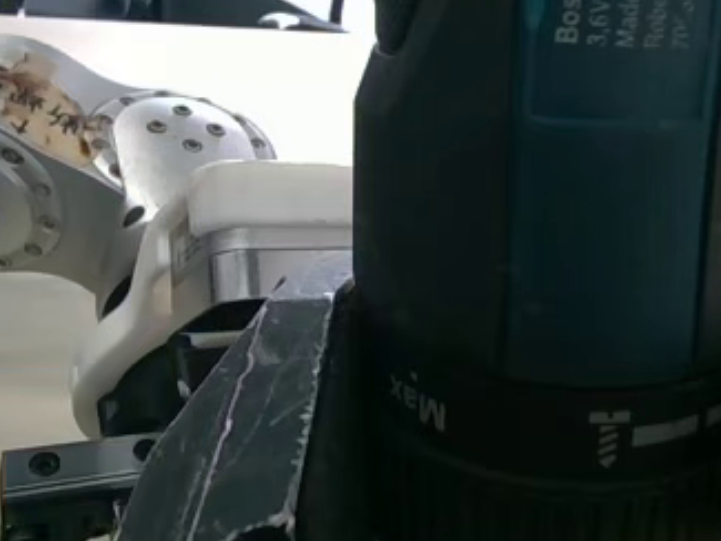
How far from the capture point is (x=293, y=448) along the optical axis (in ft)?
0.209

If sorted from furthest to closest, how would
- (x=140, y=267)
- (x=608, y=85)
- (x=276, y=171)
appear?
(x=140, y=267) → (x=276, y=171) → (x=608, y=85)

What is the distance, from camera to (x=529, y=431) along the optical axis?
0.234 feet

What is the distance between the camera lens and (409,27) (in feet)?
0.216

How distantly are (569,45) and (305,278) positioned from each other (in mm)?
37

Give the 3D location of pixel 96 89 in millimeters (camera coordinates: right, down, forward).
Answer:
(-79, -55, 269)

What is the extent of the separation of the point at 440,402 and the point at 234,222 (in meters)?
0.095

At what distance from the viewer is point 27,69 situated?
261mm

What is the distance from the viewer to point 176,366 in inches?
7.64

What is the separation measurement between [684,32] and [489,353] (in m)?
0.029

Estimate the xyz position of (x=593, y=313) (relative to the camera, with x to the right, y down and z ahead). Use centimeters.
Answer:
(1.8, 0.3, 6.6)

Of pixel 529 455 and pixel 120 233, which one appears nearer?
pixel 529 455

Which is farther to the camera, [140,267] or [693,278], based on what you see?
[140,267]

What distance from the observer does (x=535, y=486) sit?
73mm

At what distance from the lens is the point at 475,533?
7.8 cm

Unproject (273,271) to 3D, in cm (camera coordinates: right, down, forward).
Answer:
(-1.5, 0.0, 16.0)

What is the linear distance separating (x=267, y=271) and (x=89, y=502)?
0.050m

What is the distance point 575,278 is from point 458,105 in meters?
0.016

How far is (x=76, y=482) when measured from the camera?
0.163 metres

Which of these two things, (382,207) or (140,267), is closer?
(382,207)

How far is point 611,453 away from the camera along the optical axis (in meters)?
0.071

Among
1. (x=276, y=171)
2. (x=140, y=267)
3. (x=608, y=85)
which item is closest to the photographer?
(x=608, y=85)
